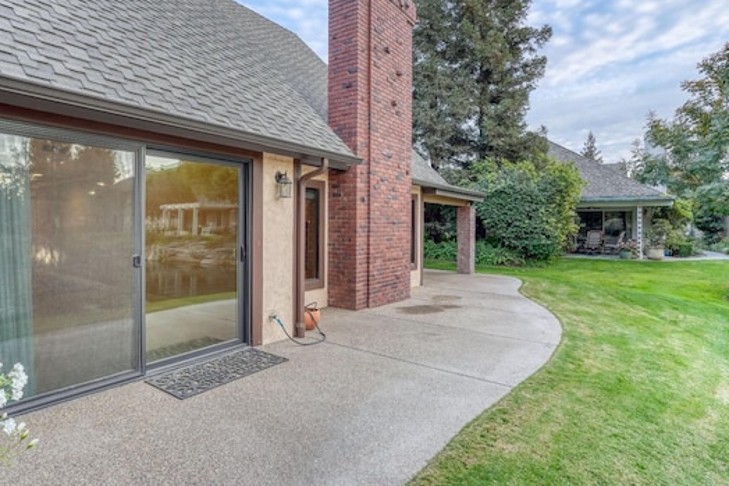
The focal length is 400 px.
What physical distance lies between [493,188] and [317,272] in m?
10.2

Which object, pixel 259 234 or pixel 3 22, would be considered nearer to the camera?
pixel 3 22

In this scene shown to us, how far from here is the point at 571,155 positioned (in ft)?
75.0

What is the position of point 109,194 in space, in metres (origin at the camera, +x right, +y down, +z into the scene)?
(-2.54, -0.49, 3.85)

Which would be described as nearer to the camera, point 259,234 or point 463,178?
point 259,234

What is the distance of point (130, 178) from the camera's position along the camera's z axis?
4.00 metres

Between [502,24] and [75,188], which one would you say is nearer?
[75,188]

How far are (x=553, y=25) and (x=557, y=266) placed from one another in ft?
37.8

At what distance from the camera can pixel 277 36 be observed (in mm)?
9749

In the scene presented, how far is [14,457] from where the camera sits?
2555 millimetres

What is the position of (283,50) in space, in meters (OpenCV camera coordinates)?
(-1.97, -4.63, 9.33)

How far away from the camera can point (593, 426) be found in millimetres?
3522

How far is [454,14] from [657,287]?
14422 millimetres

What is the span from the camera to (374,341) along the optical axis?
5.70m

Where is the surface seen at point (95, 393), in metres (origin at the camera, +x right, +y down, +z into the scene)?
(-2.60, 1.44, 3.82)

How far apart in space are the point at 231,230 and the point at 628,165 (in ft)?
140

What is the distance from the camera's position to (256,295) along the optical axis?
534cm

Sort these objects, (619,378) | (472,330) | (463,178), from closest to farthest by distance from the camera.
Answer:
(619,378) → (472,330) → (463,178)

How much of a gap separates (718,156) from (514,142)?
8.25 m

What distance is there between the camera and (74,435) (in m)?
3.10

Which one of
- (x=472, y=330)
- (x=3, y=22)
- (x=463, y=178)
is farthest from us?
(x=463, y=178)

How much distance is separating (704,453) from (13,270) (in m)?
5.75

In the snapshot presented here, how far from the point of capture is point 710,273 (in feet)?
46.2
